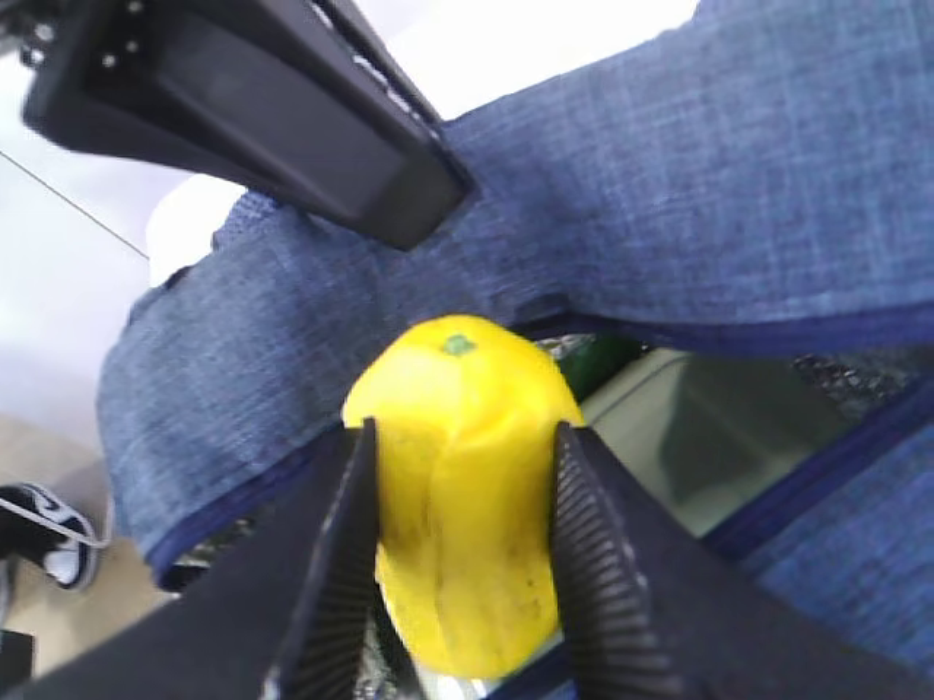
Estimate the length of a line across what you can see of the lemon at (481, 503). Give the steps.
Real size ≈ 6.2 cm
Endpoints: (443, 317), (515, 667)
Size in the image = sqrt((515 - 443)^2 + (667 - 317)^2) = 357 px
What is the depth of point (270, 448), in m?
0.15
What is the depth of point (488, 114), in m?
0.14
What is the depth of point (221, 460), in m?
0.15
